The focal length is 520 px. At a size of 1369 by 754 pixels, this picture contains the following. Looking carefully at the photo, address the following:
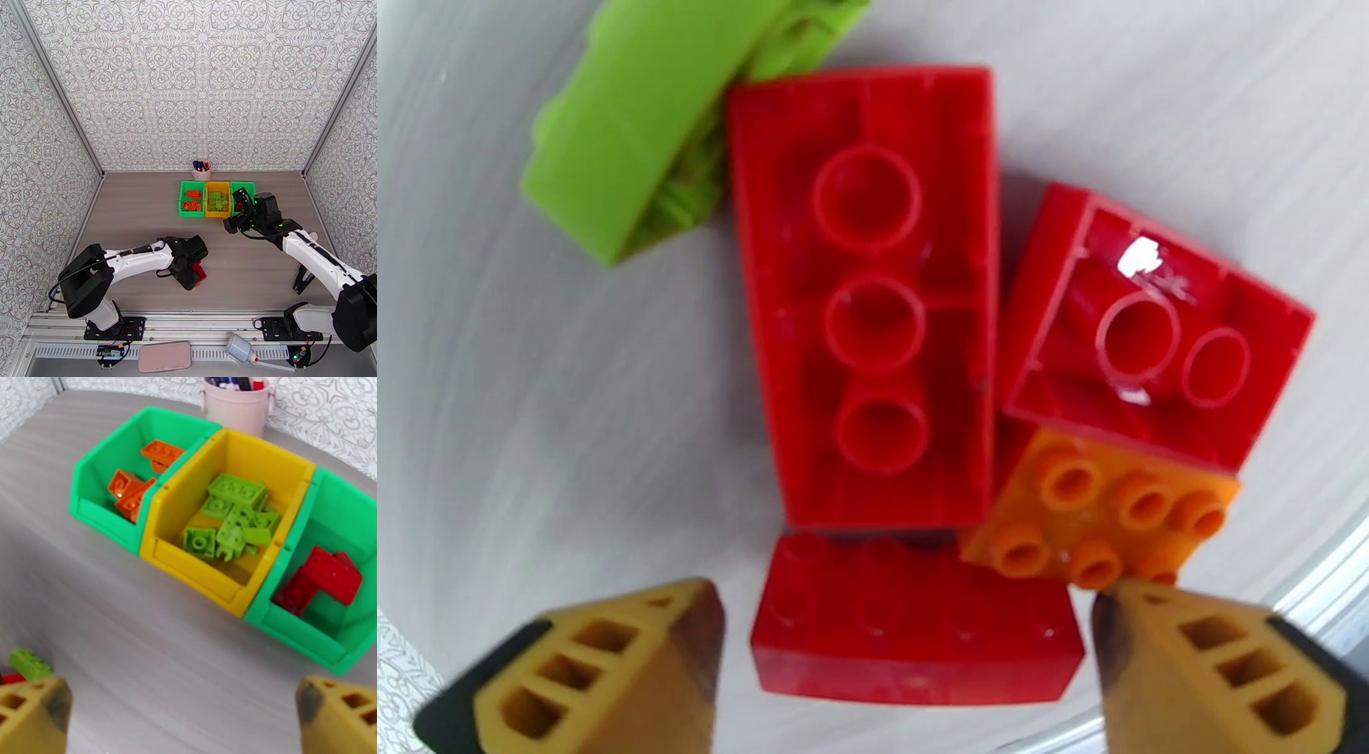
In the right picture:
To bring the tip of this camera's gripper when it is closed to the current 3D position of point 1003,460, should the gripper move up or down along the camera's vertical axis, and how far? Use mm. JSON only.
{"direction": "up", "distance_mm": 32}

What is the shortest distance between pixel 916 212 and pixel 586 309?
0.234 feet

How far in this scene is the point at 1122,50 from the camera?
0.069 metres

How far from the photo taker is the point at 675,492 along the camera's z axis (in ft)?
0.350

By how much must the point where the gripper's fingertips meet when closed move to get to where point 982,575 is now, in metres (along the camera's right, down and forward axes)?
(0.015, -0.006, 0.006)

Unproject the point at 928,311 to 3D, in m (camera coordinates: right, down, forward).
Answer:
(0.004, -0.007, 0.070)

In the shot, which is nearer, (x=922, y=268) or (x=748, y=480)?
(x=922, y=268)

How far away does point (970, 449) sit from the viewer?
0.252 feet

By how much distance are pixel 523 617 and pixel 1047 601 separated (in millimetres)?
190

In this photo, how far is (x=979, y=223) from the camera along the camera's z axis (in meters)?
0.062

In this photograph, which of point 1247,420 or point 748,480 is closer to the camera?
point 1247,420

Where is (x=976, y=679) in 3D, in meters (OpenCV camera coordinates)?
(0.015, 0.060, 0.083)

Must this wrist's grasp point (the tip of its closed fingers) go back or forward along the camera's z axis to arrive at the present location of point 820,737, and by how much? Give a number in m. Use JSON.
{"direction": "forward", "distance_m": 0.063}

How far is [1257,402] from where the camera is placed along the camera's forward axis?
70 millimetres

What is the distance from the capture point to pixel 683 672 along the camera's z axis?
7.0cm

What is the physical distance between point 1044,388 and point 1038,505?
22 millimetres

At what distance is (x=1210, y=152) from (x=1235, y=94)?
0.046ft

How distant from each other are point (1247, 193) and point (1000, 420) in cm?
6.5

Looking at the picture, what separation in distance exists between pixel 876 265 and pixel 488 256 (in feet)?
0.302

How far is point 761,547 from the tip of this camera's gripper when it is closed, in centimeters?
4.0

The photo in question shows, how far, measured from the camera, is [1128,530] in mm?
83

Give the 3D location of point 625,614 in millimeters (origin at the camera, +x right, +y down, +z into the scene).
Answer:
(-46, 43, 69)

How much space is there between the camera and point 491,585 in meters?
0.133

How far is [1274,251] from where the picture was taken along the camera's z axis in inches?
3.16

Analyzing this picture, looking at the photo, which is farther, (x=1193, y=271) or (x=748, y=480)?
(x=748, y=480)
